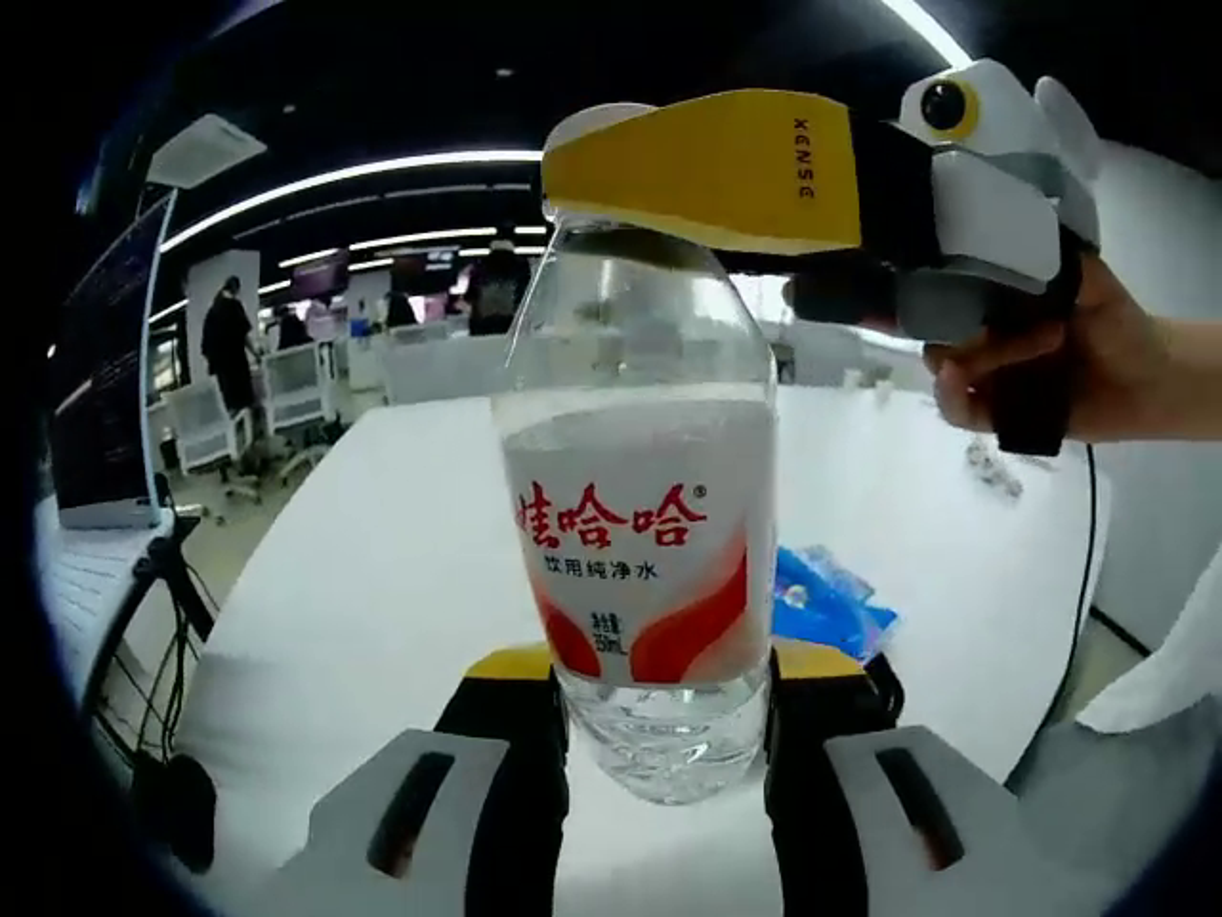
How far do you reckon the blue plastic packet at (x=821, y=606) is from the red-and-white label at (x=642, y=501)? 0.288 m
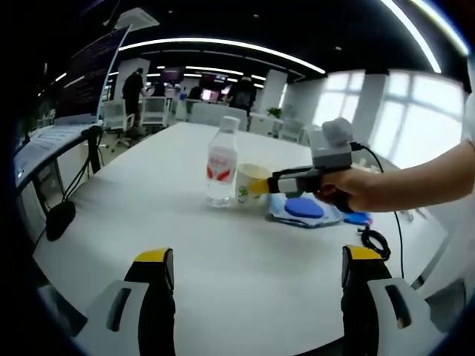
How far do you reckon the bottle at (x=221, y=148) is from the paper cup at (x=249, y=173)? 0.087 m
